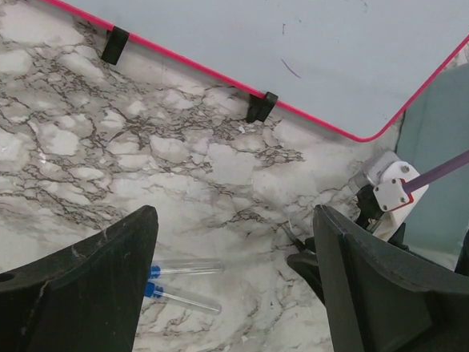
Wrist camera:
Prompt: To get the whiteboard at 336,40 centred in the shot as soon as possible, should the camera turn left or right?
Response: Right.

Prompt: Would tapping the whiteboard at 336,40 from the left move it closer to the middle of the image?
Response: No.

